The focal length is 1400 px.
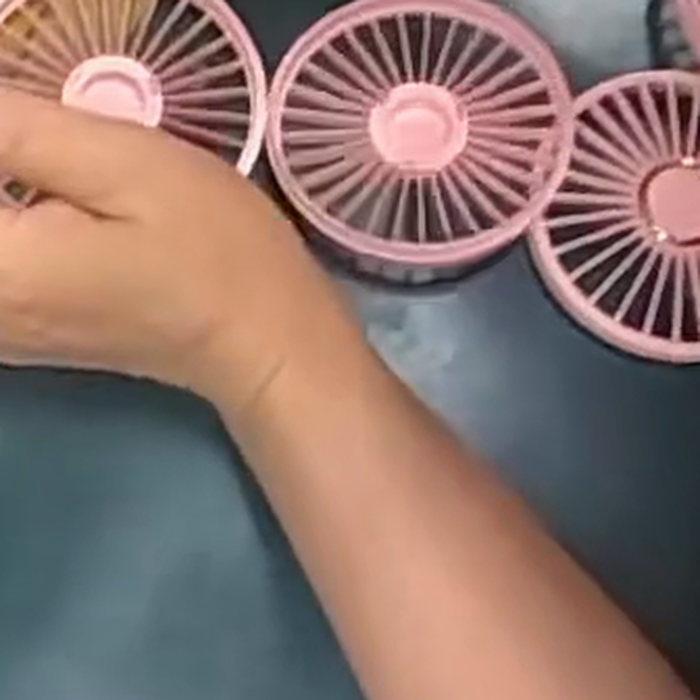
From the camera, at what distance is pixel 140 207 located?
33.2 cm

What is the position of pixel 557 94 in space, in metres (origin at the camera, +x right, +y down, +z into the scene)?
(0.062, -0.077, 0.421)

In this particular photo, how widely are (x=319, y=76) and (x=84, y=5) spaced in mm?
74

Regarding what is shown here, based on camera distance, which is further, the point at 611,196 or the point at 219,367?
the point at 611,196

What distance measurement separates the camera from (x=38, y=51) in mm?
410

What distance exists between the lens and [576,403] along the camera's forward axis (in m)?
0.447

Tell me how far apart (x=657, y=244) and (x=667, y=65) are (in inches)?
2.63

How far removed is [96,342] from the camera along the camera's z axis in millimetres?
343

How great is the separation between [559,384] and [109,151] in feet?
0.588

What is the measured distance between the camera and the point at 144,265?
333 millimetres

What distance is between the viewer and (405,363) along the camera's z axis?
1.485 ft

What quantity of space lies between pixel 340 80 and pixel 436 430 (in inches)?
5.09

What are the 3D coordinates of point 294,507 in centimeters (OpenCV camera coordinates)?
(-1.4, 4.0, 35.8)

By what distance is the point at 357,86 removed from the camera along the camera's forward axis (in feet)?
1.388

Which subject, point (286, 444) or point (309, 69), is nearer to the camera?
point (286, 444)

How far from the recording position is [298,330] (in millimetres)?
340

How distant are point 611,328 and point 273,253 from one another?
0.384 feet

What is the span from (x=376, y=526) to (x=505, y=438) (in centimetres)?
11.6

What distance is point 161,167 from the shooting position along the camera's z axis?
33.6cm

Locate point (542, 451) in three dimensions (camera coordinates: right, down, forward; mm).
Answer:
(60, 31, 444)
